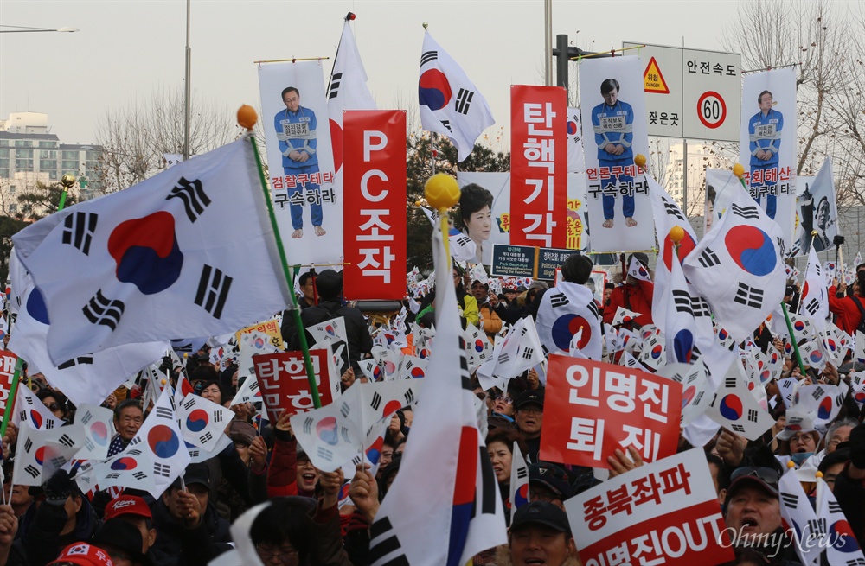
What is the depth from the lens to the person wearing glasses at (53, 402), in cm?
927.3
